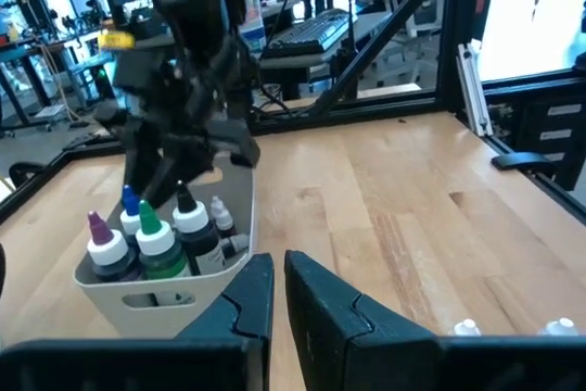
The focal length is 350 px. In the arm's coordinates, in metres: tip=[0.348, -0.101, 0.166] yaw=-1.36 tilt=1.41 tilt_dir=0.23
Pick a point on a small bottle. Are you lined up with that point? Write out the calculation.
Small bottle: pixel (161, 256)
Going straight down, the gripper lands: below the image
Offset right in the image ≈ -0.085 m
Offset up in the image ≈ 0.128 m
Image right, in the arm's axes = (cos(yaw), sin(yaw)) = (cos(-1.36), sin(-1.36)) = (0.209, -0.978)
Image up, in the arm's axes = (-sin(yaw), cos(yaw)) = (0.978, 0.209)
Move = offset right × image right + offset up × image up = -0.085 × (0.209, -0.978) + 0.128 × (0.978, 0.209) = (0.107, 0.110) m
Goal = tip + move = (0.348, -0.101) + (0.107, 0.110) = (0.455, 0.009) m
Length of the move = √(0.107² + 0.110²) = 0.153 m
Lined up (within 0.02 m)? 0.153 ≥ 0.02, so no
